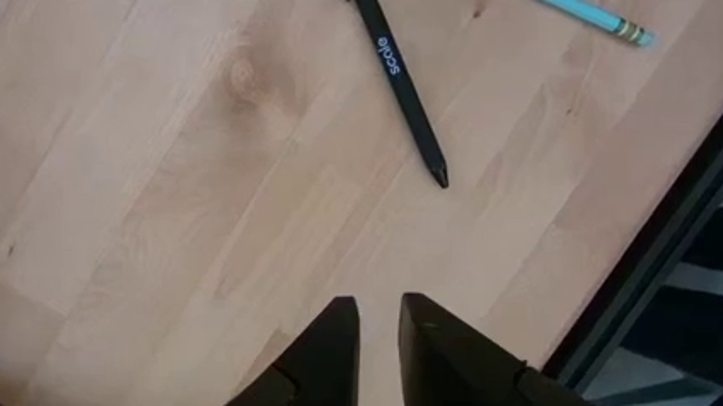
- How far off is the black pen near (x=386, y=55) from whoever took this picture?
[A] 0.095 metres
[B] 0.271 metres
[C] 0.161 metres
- [B] 0.271 metres
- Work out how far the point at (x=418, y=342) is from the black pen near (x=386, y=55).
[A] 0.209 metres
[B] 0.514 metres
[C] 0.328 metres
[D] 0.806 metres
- [A] 0.209 metres
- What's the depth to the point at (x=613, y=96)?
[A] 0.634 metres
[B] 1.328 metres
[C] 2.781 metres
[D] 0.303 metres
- [D] 0.303 metres
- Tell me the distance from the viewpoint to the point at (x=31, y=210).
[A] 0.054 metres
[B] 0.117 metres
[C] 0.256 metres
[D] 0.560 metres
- [C] 0.256 metres
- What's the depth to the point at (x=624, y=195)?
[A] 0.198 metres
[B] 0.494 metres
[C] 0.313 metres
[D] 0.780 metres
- [C] 0.313 metres
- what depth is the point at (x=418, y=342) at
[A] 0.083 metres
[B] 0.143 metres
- [A] 0.083 metres
